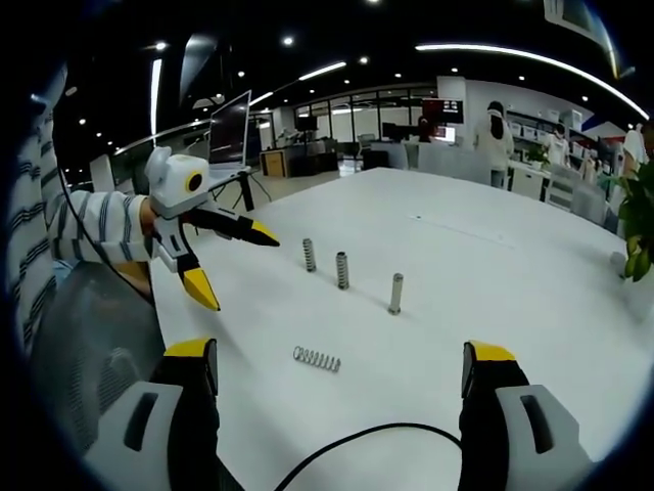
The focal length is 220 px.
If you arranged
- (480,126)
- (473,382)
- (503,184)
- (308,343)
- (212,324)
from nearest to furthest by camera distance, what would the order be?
(473,382) → (308,343) → (212,324) → (480,126) → (503,184)

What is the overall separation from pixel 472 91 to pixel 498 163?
3.90 meters

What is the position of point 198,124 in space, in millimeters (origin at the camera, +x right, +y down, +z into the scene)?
(-3948, -3595, 4519)

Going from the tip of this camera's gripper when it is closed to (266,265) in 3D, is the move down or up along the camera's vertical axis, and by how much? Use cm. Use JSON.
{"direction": "up", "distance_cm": 3.1}

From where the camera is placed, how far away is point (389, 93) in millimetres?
4665

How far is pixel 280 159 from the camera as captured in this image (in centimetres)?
457.5

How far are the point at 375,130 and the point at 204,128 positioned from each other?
16.101 ft

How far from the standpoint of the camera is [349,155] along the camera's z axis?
5.29 m

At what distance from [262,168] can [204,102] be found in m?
2.44

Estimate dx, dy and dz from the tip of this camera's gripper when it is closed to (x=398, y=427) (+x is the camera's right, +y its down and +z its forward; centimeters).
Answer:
(5.2, 9.8, 1.4)

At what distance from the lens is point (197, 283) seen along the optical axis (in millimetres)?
173

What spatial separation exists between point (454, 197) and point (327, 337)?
0.65 meters

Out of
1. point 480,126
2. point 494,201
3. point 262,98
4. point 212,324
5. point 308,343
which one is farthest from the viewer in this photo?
point 262,98

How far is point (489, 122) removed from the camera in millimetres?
1538

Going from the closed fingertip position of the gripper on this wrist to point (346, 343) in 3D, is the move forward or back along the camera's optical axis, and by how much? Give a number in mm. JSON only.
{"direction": "forward", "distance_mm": 108}

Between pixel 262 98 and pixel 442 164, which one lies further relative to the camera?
pixel 262 98

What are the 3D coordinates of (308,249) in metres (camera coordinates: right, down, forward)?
(-0.044, 0.000, 0.339)

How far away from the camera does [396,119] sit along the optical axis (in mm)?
4925

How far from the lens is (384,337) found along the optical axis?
23.5cm

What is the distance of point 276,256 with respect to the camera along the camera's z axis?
16.43 inches

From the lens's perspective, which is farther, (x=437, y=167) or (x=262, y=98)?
(x=262, y=98)

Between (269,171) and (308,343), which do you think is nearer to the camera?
(308,343)

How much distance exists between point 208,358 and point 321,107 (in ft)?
21.56

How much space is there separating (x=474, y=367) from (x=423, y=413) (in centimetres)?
12.9

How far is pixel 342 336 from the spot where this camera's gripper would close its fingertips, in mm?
125

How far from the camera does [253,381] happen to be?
0.629 feet

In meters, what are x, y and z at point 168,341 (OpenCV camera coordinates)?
(-0.251, 0.137, 0.228)
